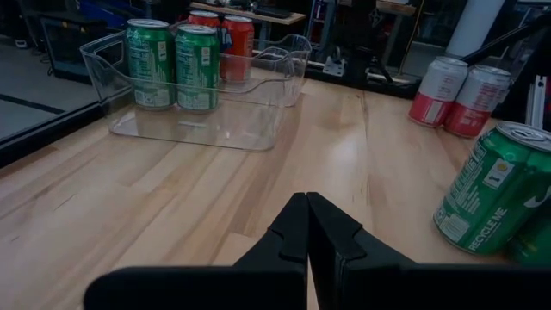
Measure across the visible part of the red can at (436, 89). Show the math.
Real size ≈ 6.4 cm
Opposite edges: (422, 82), (454, 99)
Apparent size = √((454 - 422)² + (99 - 82)²) = 36 px
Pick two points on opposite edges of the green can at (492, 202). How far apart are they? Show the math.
Real size ≈ 12.6 cm
Opposite edges: (465, 250), (536, 129)
Apparent size = √((536 - 465)² + (250 - 129)²) = 140 px
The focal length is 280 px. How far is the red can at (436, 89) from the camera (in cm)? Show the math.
Depth = focal length · real size / apparent size = 280 · 6.4 / 36 = 49.8 cm
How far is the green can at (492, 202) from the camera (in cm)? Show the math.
Depth = focal length · real size / apparent size = 280 · 12.6 / 140 = 25.2 cm
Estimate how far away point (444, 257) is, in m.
0.272
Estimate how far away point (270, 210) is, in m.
0.296
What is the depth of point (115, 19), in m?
2.867
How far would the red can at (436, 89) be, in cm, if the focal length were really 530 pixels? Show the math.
Depth = focal length · real size / apparent size = 530 · 6.4 / 36 = 94.2 cm
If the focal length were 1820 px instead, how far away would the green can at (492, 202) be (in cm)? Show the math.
Depth = focal length · real size / apparent size = 1820 · 12.6 / 140 = 163.8 cm
